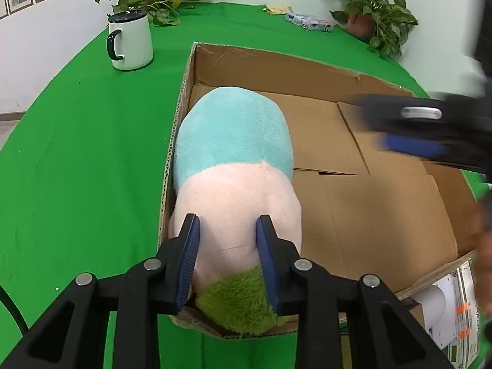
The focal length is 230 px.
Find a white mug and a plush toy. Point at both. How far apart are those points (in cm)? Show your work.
White mug: at (130, 38), depth ≈ 34.6 cm
Plush toy: at (233, 171), depth ≈ 13.0 cm
Difference in the image plane ≈ 29.0 cm
Depth difference = 34.6 - 13.0 = 21.6 cm
Total distance = sqrt(difference in the image plane^2 + depth difference^2) = sqrt(29.0^2 + 21.6^2) = 36.2 cm
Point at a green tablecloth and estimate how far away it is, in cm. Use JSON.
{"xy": [76, 145], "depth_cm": 26.0}
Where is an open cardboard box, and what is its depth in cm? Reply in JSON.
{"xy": [368, 223], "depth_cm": 22.5}
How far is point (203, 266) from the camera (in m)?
0.110
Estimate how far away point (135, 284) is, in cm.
6.5
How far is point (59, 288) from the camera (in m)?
0.147
